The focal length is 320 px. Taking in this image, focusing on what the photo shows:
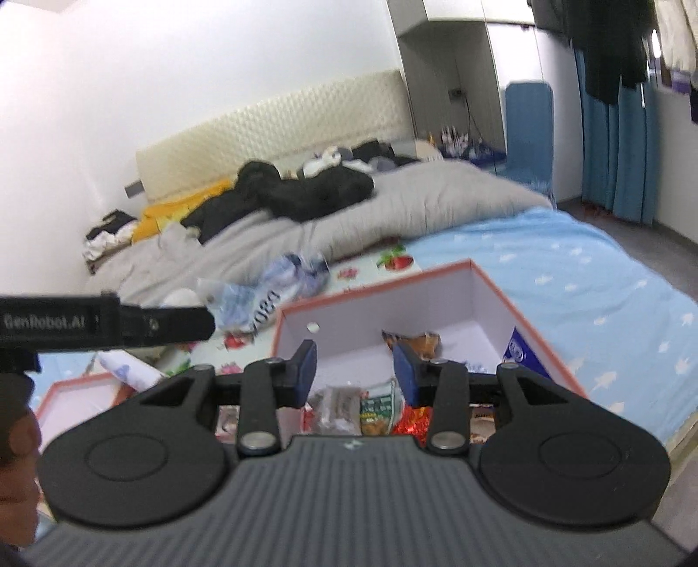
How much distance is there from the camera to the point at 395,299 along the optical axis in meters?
0.498

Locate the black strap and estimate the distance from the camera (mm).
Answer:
[105,325], 101 mm

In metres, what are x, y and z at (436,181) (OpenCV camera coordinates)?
(0.255, -0.272, 0.947)

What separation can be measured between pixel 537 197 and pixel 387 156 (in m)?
0.881

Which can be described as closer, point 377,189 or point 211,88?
point 377,189

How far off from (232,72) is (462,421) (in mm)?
2228

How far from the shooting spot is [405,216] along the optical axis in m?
0.813

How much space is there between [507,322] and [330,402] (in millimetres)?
244

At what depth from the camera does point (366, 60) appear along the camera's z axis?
1.783m

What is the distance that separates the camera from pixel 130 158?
178.2 centimetres

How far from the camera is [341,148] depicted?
1.583 meters

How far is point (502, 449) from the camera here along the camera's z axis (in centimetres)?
5.0

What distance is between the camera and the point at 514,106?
4.762ft

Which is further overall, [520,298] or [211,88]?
[211,88]

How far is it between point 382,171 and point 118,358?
117.7 cm

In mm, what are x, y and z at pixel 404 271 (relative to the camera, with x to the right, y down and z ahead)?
(111, 3, 710)

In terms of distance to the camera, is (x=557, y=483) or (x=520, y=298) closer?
(x=557, y=483)

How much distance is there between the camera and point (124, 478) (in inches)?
1.45
